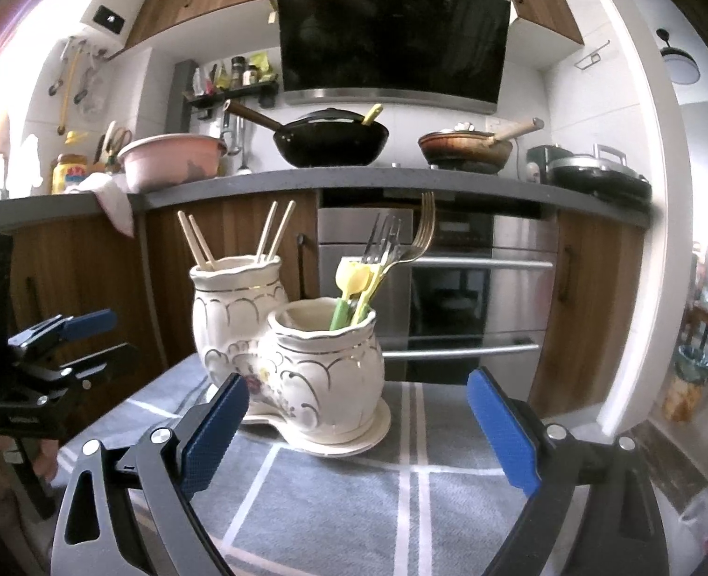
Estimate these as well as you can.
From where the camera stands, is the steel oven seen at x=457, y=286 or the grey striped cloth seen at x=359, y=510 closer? The grey striped cloth is nearer.
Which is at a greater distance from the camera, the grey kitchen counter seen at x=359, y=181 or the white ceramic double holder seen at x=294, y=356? That would be the grey kitchen counter.
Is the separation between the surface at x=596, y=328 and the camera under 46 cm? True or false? false
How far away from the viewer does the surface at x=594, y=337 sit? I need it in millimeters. About 649 mm from the camera.
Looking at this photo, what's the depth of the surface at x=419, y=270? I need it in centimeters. Depth: 61.4 cm.
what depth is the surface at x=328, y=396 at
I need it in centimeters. It's 18.0 cm away.
